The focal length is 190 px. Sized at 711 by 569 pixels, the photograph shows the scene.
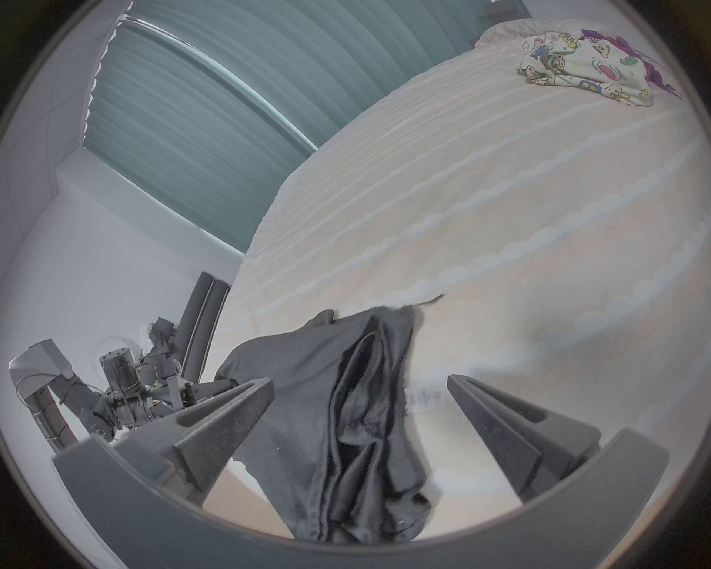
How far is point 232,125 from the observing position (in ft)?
3.426

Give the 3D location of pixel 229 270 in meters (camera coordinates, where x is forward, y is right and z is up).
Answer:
(1.980, -1.459, 0.168)

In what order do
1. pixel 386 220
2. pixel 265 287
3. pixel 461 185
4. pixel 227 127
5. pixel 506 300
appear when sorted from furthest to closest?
pixel 227 127 → pixel 265 287 → pixel 386 220 → pixel 461 185 → pixel 506 300

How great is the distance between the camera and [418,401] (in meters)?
0.126

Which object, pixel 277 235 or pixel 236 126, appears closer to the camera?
pixel 277 235

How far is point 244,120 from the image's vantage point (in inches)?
40.88

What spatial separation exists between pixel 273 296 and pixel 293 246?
0.414ft

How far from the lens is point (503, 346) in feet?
0.348

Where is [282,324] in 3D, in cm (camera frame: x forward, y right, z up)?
(30.0, -11.9, -6.5)

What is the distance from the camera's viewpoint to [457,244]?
0.164 metres

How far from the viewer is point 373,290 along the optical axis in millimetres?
207

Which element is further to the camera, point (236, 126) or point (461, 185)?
point (236, 126)

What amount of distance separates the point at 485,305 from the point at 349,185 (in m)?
0.369

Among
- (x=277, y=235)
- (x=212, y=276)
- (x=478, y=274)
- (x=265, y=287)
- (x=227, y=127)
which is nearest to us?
(x=478, y=274)

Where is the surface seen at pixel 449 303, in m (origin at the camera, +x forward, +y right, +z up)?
(0.147, 0.077, -0.015)

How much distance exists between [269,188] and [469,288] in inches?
74.48

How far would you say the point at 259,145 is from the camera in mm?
1223

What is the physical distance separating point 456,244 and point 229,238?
2.440 m

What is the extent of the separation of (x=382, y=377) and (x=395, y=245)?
14.3 centimetres

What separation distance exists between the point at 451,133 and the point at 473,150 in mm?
87

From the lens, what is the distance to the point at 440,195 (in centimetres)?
20.5

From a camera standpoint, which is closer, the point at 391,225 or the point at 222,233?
the point at 391,225

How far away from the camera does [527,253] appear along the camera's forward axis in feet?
0.385
